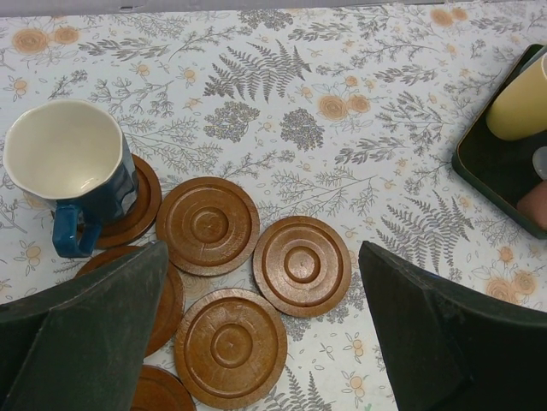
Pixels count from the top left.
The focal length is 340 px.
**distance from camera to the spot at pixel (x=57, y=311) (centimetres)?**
7

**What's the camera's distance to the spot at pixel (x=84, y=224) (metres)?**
0.28

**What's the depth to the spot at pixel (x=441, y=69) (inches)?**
20

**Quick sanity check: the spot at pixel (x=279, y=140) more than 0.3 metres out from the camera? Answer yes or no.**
Yes.

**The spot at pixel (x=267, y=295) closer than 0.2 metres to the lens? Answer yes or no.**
No.

